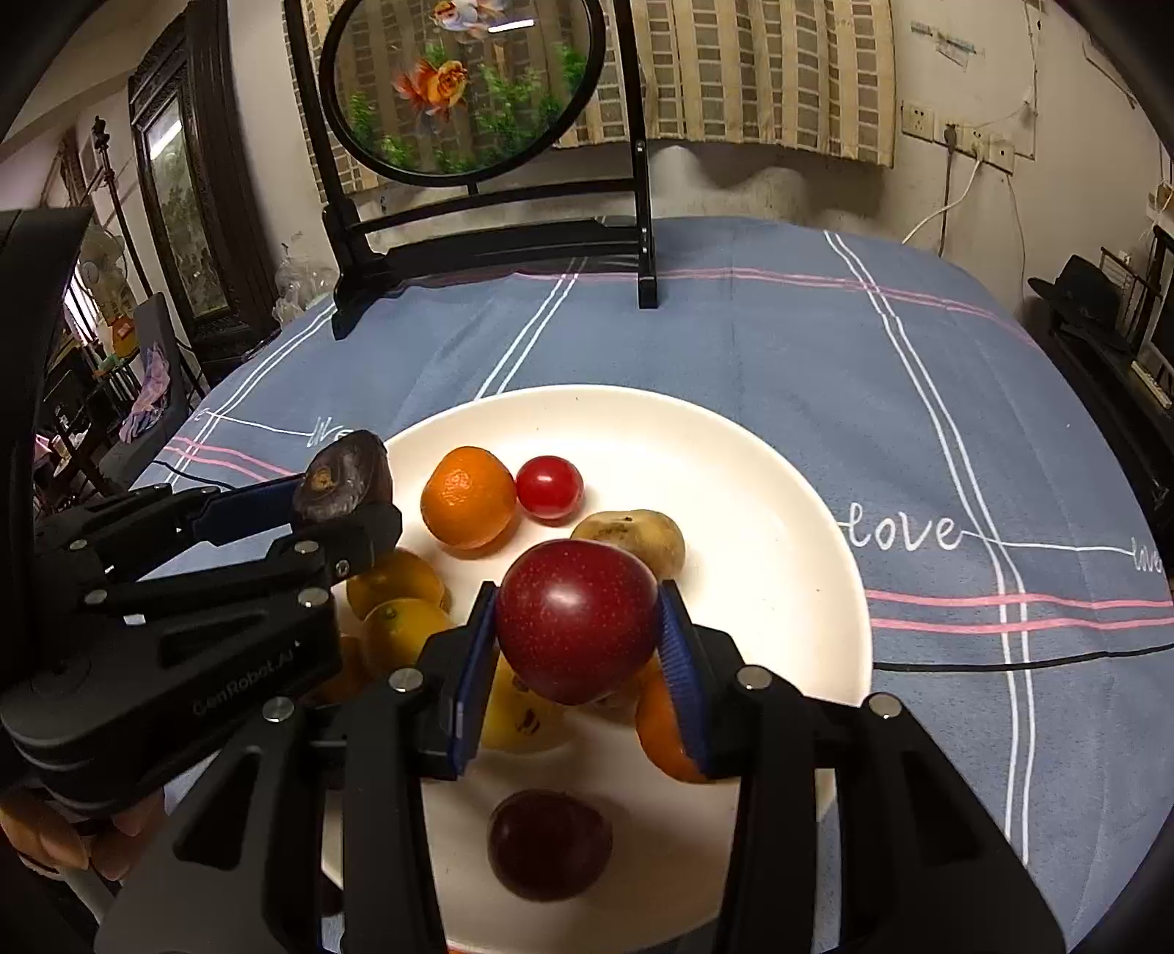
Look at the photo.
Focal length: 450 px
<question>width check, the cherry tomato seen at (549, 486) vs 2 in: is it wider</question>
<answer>no</answer>
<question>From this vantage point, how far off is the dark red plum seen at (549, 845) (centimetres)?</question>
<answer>9.2 cm</answer>
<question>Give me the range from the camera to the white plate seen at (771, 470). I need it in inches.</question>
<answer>7.4 in</answer>
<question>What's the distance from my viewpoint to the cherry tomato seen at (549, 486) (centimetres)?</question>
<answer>20.2 cm</answer>
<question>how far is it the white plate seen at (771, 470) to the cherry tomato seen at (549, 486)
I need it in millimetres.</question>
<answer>100 mm</answer>
